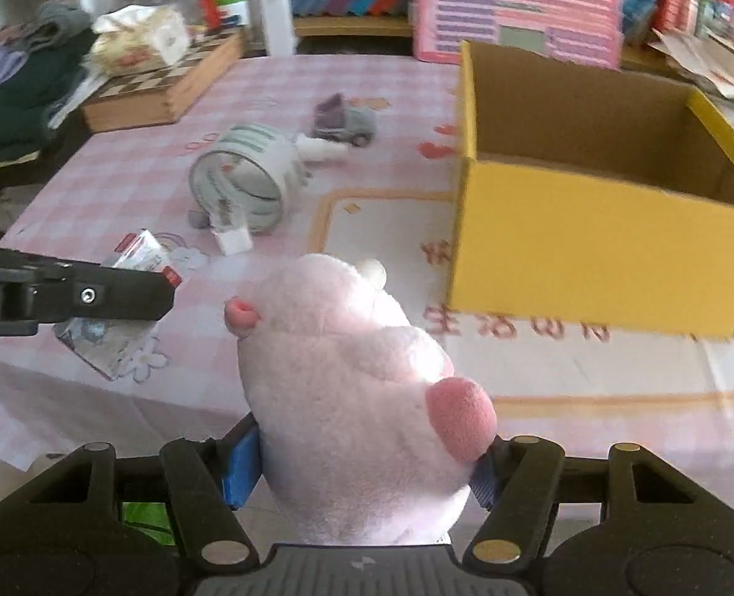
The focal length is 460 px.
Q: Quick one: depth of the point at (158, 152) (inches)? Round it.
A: Roughly 19in from the viewpoint.
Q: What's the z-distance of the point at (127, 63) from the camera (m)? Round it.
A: I'd estimate 0.52m.
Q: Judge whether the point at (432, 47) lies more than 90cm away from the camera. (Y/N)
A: N
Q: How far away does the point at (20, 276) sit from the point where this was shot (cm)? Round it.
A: Maybe 9cm.
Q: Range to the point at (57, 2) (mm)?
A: 560mm.
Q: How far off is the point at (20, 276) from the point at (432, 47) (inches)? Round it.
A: About 26in.
